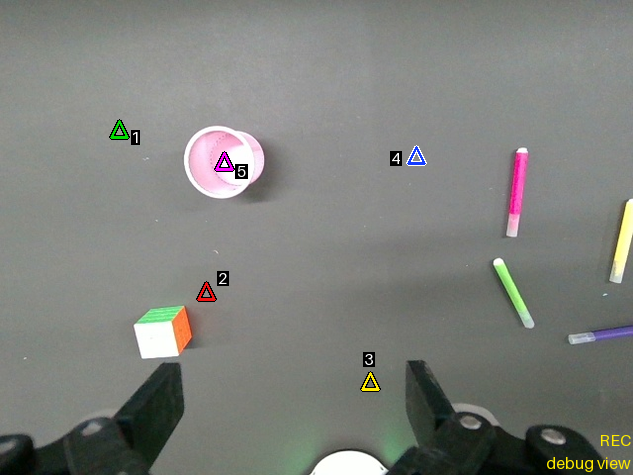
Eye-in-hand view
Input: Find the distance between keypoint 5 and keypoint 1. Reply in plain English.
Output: It's about 0.166 m.
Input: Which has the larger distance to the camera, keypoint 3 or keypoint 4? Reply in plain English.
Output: That's keypoint 3.
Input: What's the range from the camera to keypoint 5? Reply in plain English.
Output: Maybe 0.573 m.
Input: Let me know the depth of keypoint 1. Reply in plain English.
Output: Depth: 0.572 m.
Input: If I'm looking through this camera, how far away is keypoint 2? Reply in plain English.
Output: I'd estimate 0.634 m.
